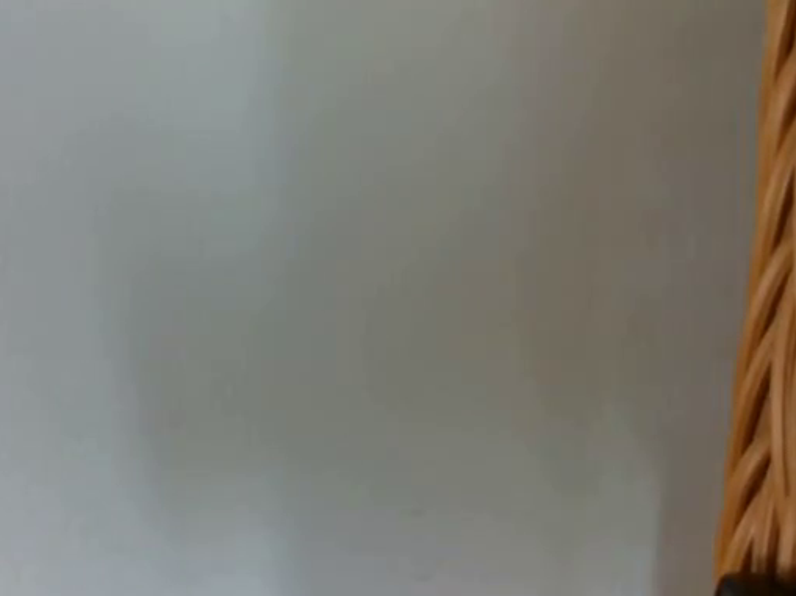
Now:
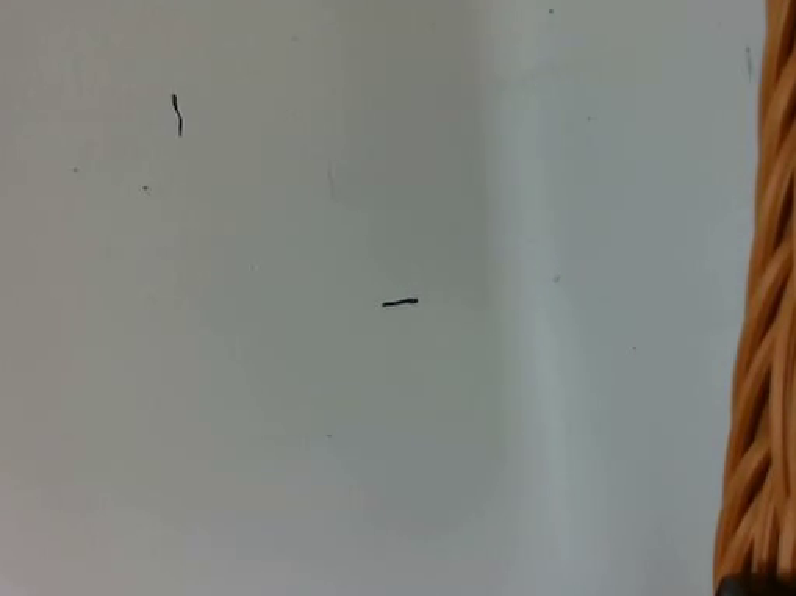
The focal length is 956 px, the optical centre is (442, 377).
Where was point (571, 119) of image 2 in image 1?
out of view
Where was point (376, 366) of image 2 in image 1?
out of view
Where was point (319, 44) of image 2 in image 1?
out of view
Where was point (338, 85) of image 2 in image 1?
out of view
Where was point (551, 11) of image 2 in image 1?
out of view
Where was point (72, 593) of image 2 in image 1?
out of view
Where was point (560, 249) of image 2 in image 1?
out of view
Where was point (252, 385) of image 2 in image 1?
out of view
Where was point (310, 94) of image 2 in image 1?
out of view
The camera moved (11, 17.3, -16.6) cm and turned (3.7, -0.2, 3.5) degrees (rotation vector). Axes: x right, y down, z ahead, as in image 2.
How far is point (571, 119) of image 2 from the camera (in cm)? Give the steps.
Same point in image 1: out of view, so can't triangulate
Depth ≈ 38.5 cm
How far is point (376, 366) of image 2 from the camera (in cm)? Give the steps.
Same point in image 1: out of view, so can't triangulate
Depth ≈ 36.3 cm
